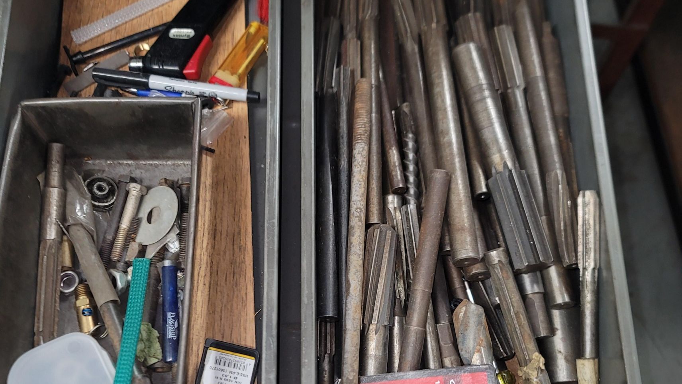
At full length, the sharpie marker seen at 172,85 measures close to 14 cm.
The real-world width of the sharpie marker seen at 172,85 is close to 1 cm.
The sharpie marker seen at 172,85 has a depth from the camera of 71 cm.
